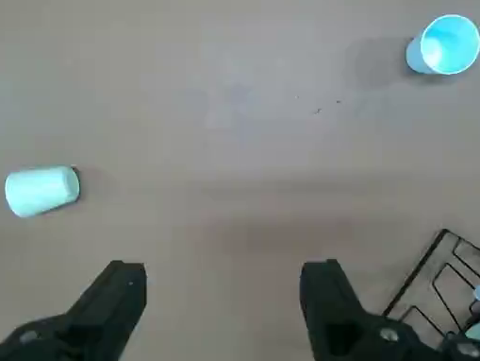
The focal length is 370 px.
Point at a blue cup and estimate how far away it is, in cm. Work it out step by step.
Location: (446, 49)
Edge pixels: (443, 16), (443, 74)
Apparent span = 74 - 16 = 58 px
True span ≈ 8.0 cm
Depth = focal length × true span / apparent span = 370 × 8.0 / 58 = 51.0 cm
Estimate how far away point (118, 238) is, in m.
0.611
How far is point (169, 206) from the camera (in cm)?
60.1
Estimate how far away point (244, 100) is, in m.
0.579
